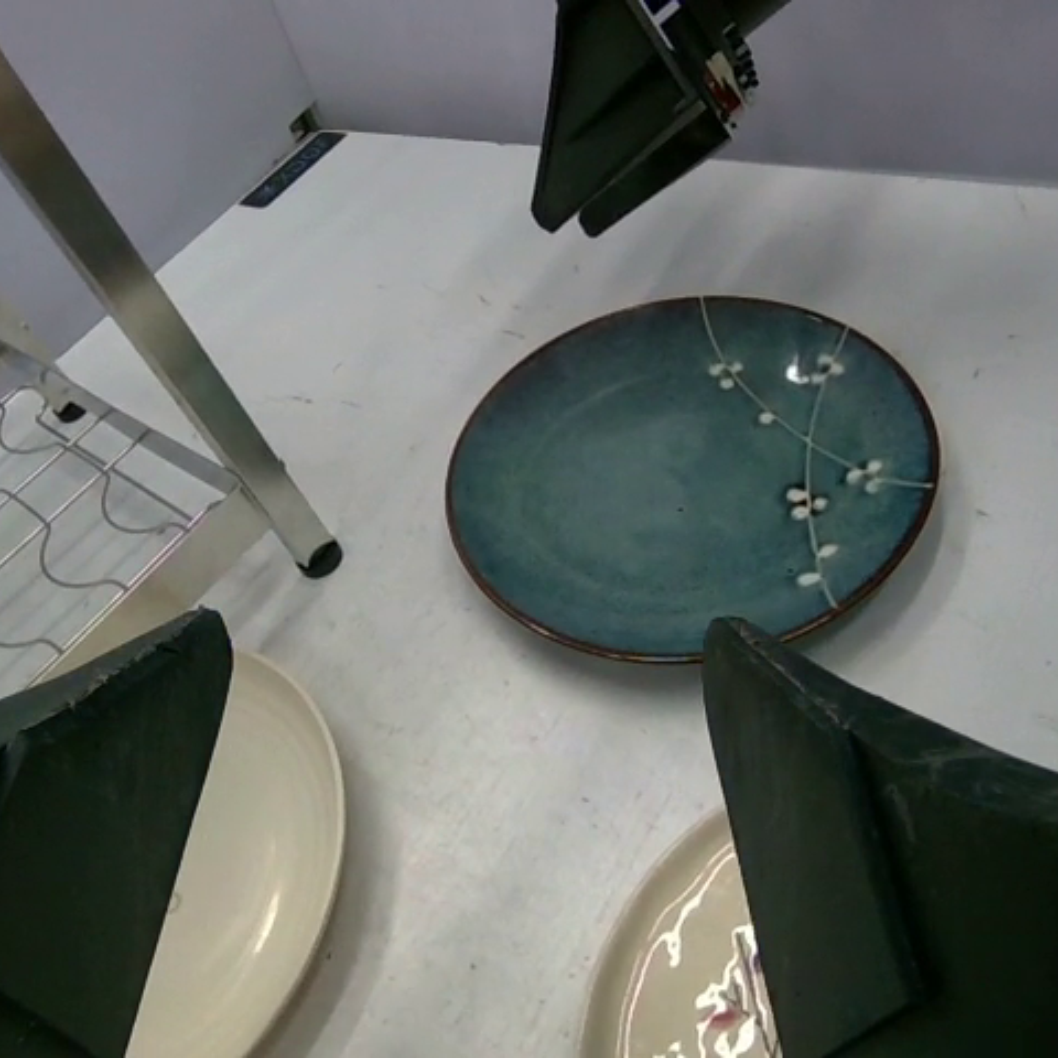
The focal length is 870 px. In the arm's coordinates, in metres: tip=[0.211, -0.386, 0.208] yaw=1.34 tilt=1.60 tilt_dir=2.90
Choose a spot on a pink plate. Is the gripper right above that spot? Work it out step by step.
Pink plate: at (686, 970)
Where the gripper would land: (604, 942)
Gap right in the picture ≈ 0.025 m
Gap up in the picture ≈ -0.010 m
Picture right, in the arm's axes = (cos(yaw), sin(yaw)) = (cos(1.34), sin(1.34)) = (0.229, 0.973)
Picture up, in the arm's axes = (-sin(yaw), cos(yaw)) = (-0.973, 0.229)
Move = gap right × picture right + gap up × picture up = 0.025 × (0.229, 0.973) + (-0.010) × (-0.973, 0.229) = (0.015, 0.022) m
New position = tip + move = (0.211, -0.386) + (0.015, 0.022) = (0.226, -0.364) m
Distance to move = √(0.015² + 0.022²) = 0.027 m
Lined up (within 0.02 m)? 0.027 ≥ 0.02, so no
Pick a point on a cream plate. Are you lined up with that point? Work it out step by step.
Cream plate: at (256, 818)
Where the gripper would land: (604, 942)
Gap right in the picture ≈ -0.142 m
Gap up in the picture ≈ 0.060 m
Picture right, in the arm's axes = (cos(yaw), sin(yaw)) = (cos(1.34), sin(1.34)) = (0.229, 0.973)
Picture up, in the arm's axes = (-sin(yaw), cos(yaw)) = (-0.973, 0.229)
Move = gap right × picture right + gap up × picture up = -0.142 × (0.229, 0.973) + 0.060 × (-0.973, 0.229) = (-0.091, -0.124) m
New position = tip + move = (0.211, -0.386) + (-0.091, -0.124) = (0.120, -0.510) m
Distance to move = √((-0.091)² + (-0.124)²) = 0.154 m
Lined up (within 0.02 m)? 0.154 ≥ 0.02, so no
